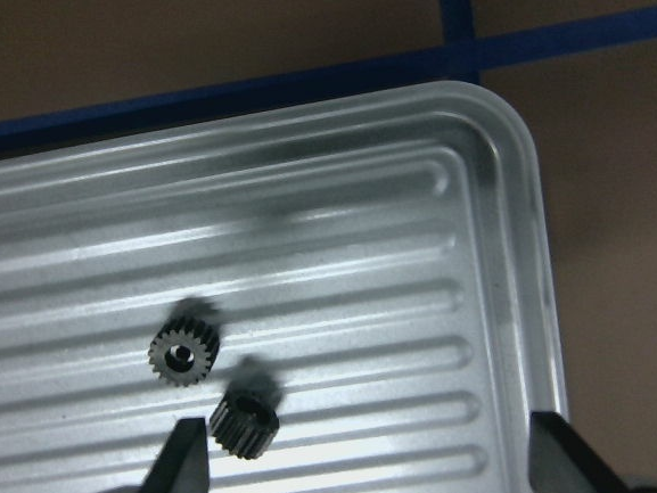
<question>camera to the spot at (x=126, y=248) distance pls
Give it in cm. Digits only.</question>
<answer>17.7</answer>
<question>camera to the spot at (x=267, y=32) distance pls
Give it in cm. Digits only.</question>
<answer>16.8</answer>
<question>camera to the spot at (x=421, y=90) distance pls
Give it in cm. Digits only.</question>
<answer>16.8</answer>
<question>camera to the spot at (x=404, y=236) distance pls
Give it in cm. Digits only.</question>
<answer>17.4</answer>
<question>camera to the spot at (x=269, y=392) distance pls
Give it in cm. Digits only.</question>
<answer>18.3</answer>
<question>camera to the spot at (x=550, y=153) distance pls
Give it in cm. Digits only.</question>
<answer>17.1</answer>
